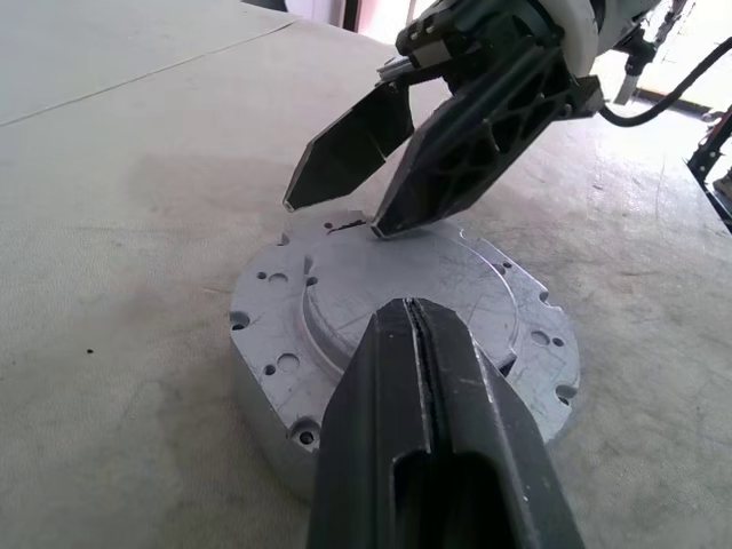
How far is the surface at 64,195 from me, looking through this camera?
A: 9.2 cm
B: 4.8 cm
C: 17.4 cm
D: 32.9 cm
Answer:
C
Estimate depth: the surface at 387,378.
A: 12.7 cm
B: 24.6 cm
C: 6.5 cm
D: 47.8 cm
Answer:
C
How far off is the surface at 143,206 from whoever took this picture?
A: 10.1 cm
B: 17.9 cm
C: 31.7 cm
D: 56.0 cm
Answer:
B
Is the surface at 623,26 more in the foreground than the surface at 256,324?
A: No
B: Yes
Answer:
A
What distance is there between the surface at 623,26 and the surface at 256,324?
A: 15.9 cm
B: 8.0 cm
Answer:
A
From the camera, how far is the surface at 60,498?
A: 19.9 cm
B: 9.5 cm
Answer:
B
